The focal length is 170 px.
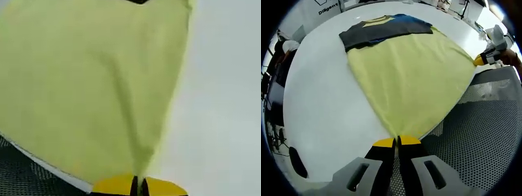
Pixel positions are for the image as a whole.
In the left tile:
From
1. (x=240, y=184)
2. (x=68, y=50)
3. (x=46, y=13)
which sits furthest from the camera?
(x=46, y=13)

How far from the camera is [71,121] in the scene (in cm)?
14.2

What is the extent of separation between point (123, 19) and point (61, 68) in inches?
3.36

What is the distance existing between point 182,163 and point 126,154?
4.2cm

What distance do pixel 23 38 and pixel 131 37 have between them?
0.157 m

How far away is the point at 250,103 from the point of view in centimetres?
12.2

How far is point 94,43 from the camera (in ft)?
0.550

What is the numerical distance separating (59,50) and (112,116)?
100 millimetres

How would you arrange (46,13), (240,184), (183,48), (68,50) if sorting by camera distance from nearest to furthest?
(240,184), (183,48), (68,50), (46,13)

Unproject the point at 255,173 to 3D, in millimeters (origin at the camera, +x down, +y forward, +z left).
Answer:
(61, 100, -100)

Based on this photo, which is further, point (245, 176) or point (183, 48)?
point (183, 48)

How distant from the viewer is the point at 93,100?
0.146 m

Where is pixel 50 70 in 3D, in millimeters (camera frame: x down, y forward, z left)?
(-28, 165, 85)

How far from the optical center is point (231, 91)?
12.9 centimetres

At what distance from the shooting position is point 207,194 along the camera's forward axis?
103 mm

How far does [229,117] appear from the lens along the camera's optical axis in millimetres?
121

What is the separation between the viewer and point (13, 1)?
0.849 feet

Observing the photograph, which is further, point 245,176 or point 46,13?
point 46,13

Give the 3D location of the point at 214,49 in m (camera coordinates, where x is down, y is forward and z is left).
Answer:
(-0.047, 0.146, -0.081)

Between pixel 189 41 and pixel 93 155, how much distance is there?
133mm

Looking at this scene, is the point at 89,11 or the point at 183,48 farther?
the point at 89,11

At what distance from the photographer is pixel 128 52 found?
0.157 metres

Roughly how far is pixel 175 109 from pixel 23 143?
145 mm
